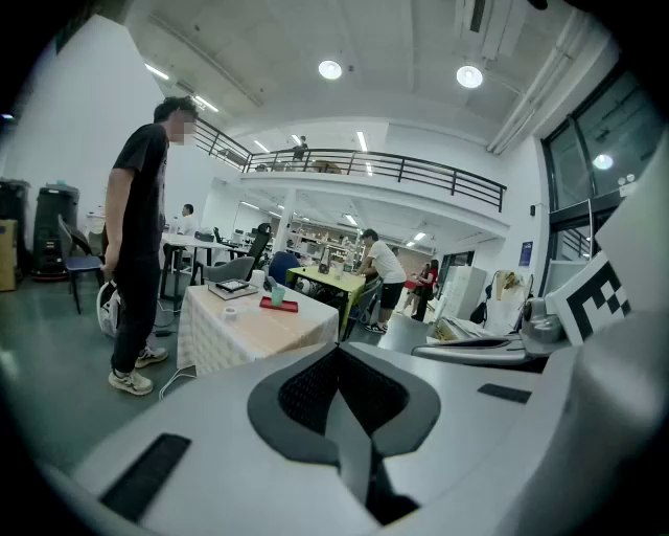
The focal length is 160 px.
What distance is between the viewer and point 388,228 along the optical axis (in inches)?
210.78

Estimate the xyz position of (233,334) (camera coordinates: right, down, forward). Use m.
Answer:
(-0.343, 0.230, 0.455)

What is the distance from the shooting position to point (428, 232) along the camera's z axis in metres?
4.832

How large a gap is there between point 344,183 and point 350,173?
52.5 cm

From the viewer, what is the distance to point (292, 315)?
2.373ft

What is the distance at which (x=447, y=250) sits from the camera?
5.099 meters

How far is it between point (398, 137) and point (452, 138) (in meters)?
1.450

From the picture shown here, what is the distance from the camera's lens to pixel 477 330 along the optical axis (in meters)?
1.752

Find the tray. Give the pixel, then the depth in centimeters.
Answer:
(284, 306), 80.5 centimeters

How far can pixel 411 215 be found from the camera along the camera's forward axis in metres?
4.069

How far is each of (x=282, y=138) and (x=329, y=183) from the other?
8.878 ft

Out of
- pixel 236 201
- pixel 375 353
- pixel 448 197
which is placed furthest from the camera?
pixel 236 201

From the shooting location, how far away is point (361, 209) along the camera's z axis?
482.1 cm

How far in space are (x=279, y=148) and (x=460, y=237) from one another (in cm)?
671.1

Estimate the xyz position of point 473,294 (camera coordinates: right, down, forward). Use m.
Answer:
(3.392, 0.696, 3.133)

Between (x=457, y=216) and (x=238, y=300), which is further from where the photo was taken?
(x=457, y=216)

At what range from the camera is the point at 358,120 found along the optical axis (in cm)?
342.1

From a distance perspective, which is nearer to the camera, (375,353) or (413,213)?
(375,353)
